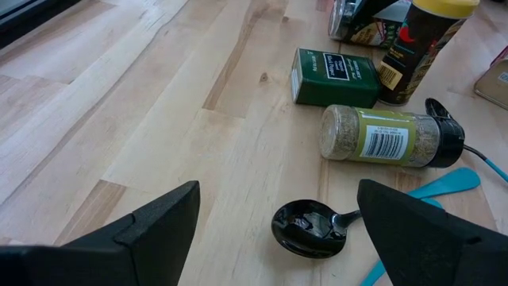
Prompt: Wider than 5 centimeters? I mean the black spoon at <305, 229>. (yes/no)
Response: No

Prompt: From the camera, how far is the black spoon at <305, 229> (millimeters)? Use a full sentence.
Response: The black spoon at <305, 229> is at a depth of 157 millimeters.

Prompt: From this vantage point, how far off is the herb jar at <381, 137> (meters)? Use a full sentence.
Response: From where the picture was taken, the herb jar at <381, 137> is about 0.194 meters away.

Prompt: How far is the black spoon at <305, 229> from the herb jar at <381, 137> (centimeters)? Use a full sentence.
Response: The direct distance between the black spoon at <305, 229> and the herb jar at <381, 137> works out to 9.4 centimeters.

